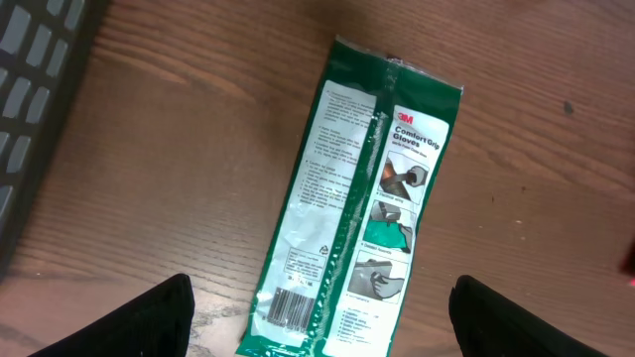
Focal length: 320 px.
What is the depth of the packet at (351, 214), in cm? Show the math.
Physical size ≈ 12.7 cm
Edge pixels: (286, 195), (416, 234)
Apparent size = √((416 − 286)² + (234 − 195)²) = 136 px
Depth = focal length × physical size / apparent size = 320 × 12.7 / 136 = 29.9 cm
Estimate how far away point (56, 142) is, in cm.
27.1
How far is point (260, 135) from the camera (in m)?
0.299
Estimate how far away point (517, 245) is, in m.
0.335
